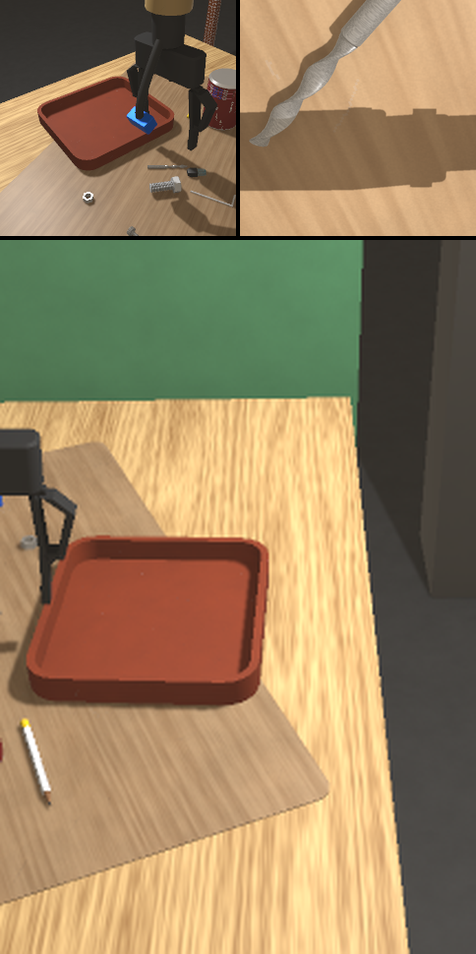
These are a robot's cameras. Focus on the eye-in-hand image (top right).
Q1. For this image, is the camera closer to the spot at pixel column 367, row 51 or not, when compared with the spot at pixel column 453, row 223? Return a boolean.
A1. True

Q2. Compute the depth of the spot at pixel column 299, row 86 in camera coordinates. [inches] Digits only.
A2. 5.1

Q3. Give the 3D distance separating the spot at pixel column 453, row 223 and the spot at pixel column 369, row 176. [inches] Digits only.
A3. 1.2

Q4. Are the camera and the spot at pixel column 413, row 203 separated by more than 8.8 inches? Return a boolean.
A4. False

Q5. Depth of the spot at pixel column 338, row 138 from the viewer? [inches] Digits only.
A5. 5.4

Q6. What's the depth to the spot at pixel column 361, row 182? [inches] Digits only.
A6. 5.6

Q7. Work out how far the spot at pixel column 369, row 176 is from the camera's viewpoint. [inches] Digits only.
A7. 5.6

